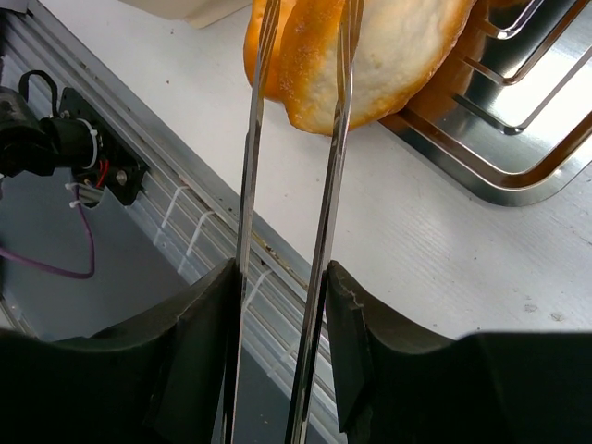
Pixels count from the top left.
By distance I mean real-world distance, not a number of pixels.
[request] What's the spatial distance between point (335,100) and point (275,139)?
[reply] around 13.2 cm
[request] I want to know how far point (335,100) is from the camera.
[reply] around 21.7 cm
[request] Point (1,275) to point (265,121), how far?
[reply] around 77.4 cm
[request] camera to point (387,243) distance pls
[reply] around 29.9 cm
